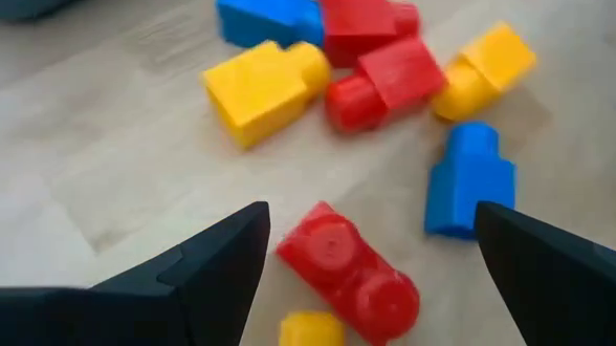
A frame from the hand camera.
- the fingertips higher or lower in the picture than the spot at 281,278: Higher
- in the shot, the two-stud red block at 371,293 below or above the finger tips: Below
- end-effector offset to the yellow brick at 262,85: 4.4 centimeters to the left, 3.5 centimeters up, 5.7 centimeters forward
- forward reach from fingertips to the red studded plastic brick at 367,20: 8.9 centimeters
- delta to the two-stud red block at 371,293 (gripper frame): 0.3 centimeters to the right, 4.1 centimeters down, 1.3 centimeters forward
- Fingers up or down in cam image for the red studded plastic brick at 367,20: Up
